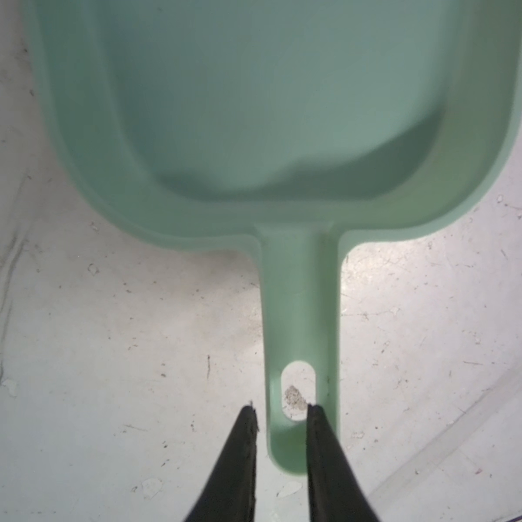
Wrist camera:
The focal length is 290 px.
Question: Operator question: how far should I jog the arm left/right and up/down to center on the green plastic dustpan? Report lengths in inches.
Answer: Left by 0.1 inches, up by 3.1 inches

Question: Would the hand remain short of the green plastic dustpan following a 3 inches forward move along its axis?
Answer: No

